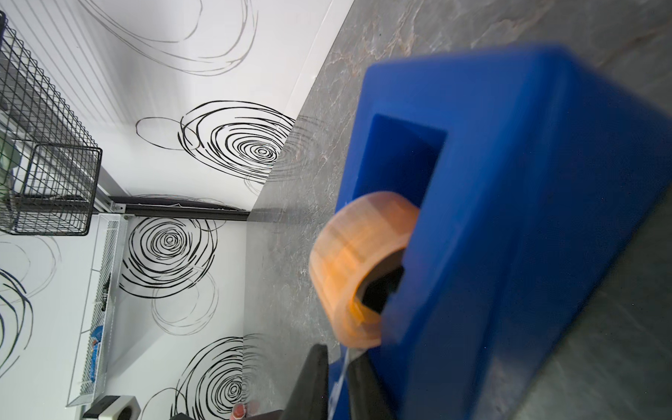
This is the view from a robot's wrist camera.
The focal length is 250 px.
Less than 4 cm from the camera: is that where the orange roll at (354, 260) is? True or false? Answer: False
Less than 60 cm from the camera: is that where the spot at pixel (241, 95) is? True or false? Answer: True
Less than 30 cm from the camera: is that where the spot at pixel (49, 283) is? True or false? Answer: False
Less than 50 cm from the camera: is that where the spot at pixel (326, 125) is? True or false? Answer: True
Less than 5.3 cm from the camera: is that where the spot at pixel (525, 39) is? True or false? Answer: False
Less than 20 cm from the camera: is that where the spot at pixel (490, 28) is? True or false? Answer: True
